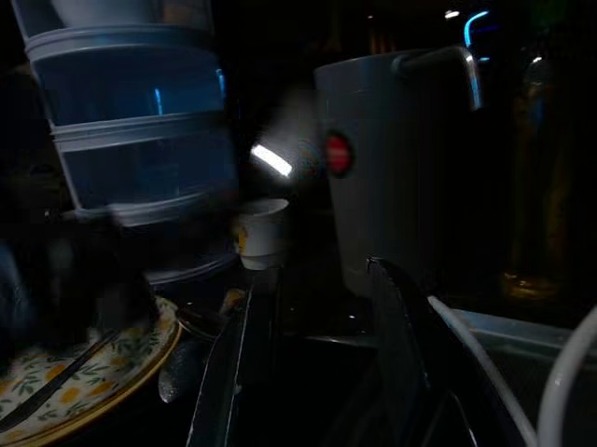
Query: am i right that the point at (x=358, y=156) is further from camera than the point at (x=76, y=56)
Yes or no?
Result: No.
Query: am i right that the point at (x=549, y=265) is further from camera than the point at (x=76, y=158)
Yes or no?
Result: No.
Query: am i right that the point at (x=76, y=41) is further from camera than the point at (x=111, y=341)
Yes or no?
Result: Yes.
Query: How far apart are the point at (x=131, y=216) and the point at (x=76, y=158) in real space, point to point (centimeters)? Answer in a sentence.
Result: The straight-line distance between the point at (x=131, y=216) and the point at (x=76, y=158) is 9.7 cm.
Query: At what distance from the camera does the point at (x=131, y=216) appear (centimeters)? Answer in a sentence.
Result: The camera's distance to the point at (x=131, y=216) comes out to 46.1 cm.
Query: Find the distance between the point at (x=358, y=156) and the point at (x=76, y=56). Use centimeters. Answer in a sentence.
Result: The straight-line distance between the point at (x=358, y=156) and the point at (x=76, y=56) is 33.7 cm.
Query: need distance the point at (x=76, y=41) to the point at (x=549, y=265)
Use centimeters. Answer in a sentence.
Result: The straight-line distance between the point at (x=76, y=41) and the point at (x=549, y=265) is 53.6 cm.
